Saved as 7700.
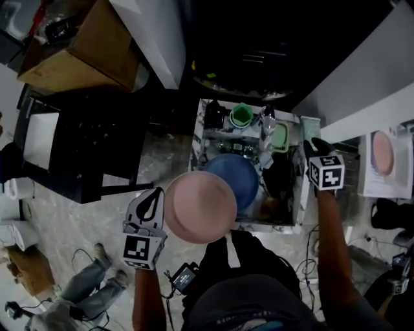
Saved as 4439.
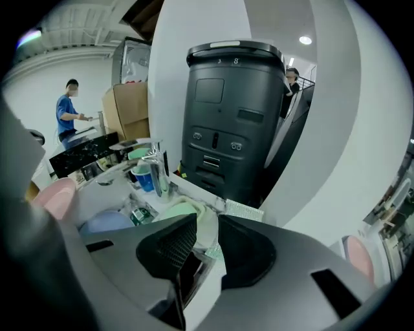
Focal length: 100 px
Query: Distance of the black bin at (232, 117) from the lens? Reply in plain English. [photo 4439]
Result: The photo places the black bin at (232, 117) at a depth of 420mm.
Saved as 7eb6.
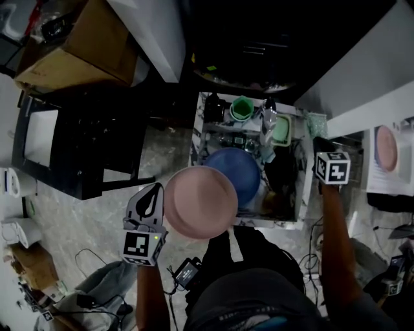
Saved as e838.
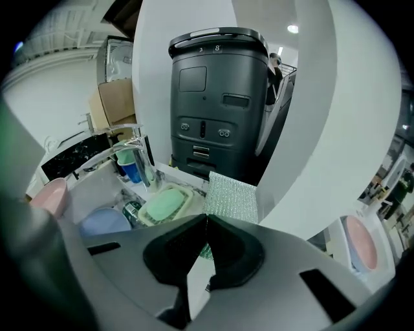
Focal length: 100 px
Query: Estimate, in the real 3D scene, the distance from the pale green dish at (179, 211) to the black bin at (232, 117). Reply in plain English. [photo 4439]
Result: The actual distance between the pale green dish at (179, 211) and the black bin at (232, 117) is close to 441mm.
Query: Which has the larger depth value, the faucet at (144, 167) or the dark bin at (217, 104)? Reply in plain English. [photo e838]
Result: Seen from the camera, of the faucet at (144, 167) and the dark bin at (217, 104) the further one is the dark bin.
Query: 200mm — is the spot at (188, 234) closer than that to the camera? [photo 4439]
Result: Yes
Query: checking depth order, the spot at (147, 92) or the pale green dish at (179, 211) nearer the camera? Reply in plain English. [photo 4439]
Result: Between the pale green dish at (179, 211) and the spot at (147, 92), the nearer to the camera turns out to be the pale green dish at (179, 211).
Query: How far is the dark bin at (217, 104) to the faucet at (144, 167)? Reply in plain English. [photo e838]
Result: The distance of the dark bin at (217, 104) from the faucet at (144, 167) is about 408mm.
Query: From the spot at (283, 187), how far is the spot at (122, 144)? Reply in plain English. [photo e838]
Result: In the real scene, the spot at (283, 187) and the spot at (122, 144) are separated by 348mm, point to point.
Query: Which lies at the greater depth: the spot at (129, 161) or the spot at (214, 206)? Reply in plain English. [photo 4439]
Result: Of the spot at (129, 161) and the spot at (214, 206), the one with the larger depth is the spot at (214, 206).
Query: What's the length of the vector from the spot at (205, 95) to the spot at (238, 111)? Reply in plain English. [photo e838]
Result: The straight-line distance between the spot at (205, 95) and the spot at (238, 111) is 177mm.
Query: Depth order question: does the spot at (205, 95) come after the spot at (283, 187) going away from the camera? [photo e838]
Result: Yes
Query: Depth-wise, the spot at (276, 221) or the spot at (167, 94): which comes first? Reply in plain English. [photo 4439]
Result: Between the spot at (276, 221) and the spot at (167, 94), the lens is nearest to the spot at (276, 221).
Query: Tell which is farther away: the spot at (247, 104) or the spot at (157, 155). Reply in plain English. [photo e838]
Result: Comparing how far the spot at (247, 104) and the spot at (157, 155) are from the camera, the farther is the spot at (157, 155).
